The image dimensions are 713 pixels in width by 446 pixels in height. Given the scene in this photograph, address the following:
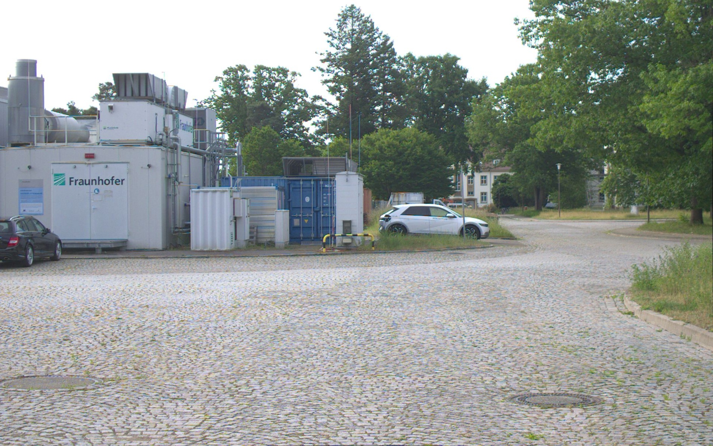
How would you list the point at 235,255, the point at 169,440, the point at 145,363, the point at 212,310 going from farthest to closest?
1. the point at 235,255
2. the point at 212,310
3. the point at 145,363
4. the point at 169,440

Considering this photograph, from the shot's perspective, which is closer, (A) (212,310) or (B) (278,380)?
(B) (278,380)

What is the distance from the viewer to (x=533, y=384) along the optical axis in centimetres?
1130

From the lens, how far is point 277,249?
43.4 m

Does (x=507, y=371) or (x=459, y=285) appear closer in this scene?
(x=507, y=371)

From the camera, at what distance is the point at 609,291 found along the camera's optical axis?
83.2ft

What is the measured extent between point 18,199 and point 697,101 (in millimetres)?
28720

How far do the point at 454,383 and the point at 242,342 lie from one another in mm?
3999

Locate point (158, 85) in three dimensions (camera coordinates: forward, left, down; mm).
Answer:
(44574, 6867, -4616)

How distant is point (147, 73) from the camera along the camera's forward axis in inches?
1745

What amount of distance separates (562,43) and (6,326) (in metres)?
56.3

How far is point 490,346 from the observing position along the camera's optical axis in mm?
14261

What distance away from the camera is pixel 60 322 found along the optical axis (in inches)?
656

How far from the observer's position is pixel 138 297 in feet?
67.7

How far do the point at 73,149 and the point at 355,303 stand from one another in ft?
80.0

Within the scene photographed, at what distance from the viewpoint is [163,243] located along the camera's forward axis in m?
42.7

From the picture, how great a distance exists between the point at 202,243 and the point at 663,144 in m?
31.5

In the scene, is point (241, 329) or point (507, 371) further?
point (241, 329)

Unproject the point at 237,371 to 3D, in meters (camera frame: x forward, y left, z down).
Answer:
(12.10, 1.11, 1.45)

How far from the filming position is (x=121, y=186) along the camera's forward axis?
42.7 meters

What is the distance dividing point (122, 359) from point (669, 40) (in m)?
60.3

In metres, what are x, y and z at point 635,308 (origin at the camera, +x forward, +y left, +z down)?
(21.32, -4.71, 1.50)

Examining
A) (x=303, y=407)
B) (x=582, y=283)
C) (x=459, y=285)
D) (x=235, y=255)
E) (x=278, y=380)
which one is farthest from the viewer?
(x=235, y=255)
